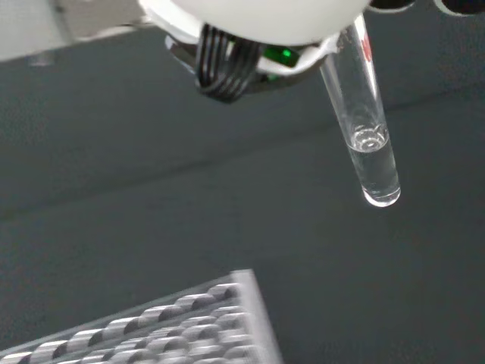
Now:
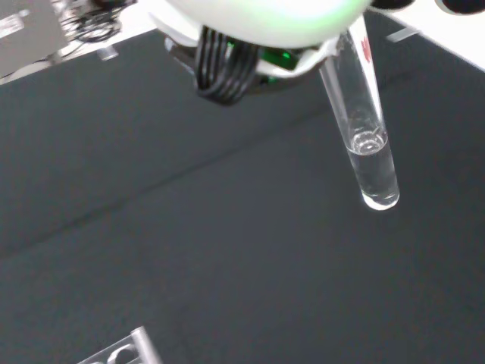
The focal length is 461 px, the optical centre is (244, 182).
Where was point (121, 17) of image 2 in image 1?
out of view
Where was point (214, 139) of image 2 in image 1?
[308, 113]
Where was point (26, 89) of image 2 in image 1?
[129, 42]
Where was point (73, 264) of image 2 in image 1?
[168, 208]
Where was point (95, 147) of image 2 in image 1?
[192, 104]
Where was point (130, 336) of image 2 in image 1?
[229, 276]
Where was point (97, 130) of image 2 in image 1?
[195, 89]
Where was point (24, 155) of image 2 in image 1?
[126, 103]
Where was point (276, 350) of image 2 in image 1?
[360, 320]
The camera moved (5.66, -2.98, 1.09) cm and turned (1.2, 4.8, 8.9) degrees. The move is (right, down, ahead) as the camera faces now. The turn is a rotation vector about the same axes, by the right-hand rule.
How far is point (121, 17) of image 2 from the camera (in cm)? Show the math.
In image 1: out of view, so can't triangulate
Estimated depth: about 222.5 cm
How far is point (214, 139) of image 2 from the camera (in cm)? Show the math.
In image 1: (308, 113)
Lens distortion: small
With the camera's turn undone = (308, 113) rotated by (-1.2, -4.8, -8.9) degrees = (258, 117)
Shift in x = 258 - 214 = 44 px
Pixels from centre = 258 - 244 = 14 px
Depth = (focal length * move right - pixels from centre * move ahead) / shift = (461 * 5.66 - 14 * 1.09) / 44 = (2609.26 - 15.26) / 44 = 2594 / 44 = 59.0 cm
